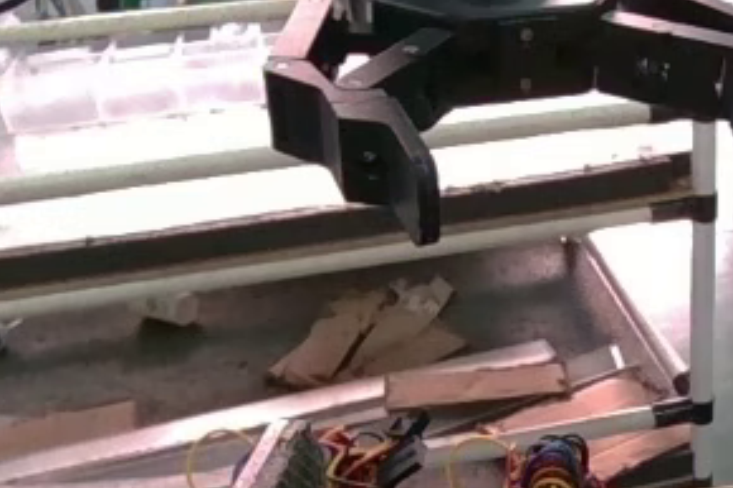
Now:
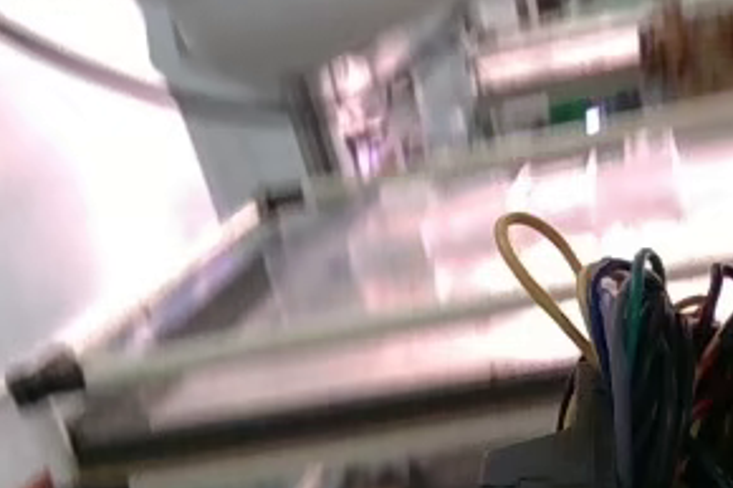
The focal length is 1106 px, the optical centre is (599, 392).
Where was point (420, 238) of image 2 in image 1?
out of view
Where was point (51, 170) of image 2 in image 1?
out of view
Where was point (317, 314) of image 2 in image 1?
out of view
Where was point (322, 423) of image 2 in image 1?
out of view
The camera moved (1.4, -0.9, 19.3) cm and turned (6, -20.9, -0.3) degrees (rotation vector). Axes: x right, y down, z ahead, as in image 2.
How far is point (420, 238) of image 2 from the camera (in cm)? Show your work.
Match in image 1: out of view, so can't triangulate
Estimated depth ≈ 137.3 cm
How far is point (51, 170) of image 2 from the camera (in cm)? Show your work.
Match in image 1: out of view, so can't triangulate
Estimated depth ≈ 329.6 cm
